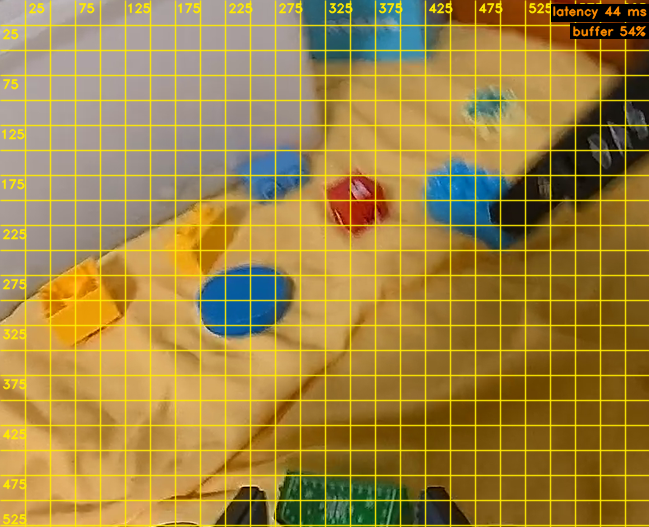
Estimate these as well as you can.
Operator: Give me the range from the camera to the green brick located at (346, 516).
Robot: 15.8 cm.
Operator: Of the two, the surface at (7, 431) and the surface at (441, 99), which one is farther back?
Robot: The surface at (441, 99).
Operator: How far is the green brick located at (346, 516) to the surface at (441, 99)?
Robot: 28.2 cm.
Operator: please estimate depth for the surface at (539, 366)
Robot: 20.3 cm.
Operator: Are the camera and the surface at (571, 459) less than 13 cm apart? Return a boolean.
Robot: False
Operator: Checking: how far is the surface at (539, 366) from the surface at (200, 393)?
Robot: 12.8 cm.
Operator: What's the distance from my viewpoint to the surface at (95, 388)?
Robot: 24.6 cm.
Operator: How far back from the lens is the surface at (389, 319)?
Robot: 23.8 cm.
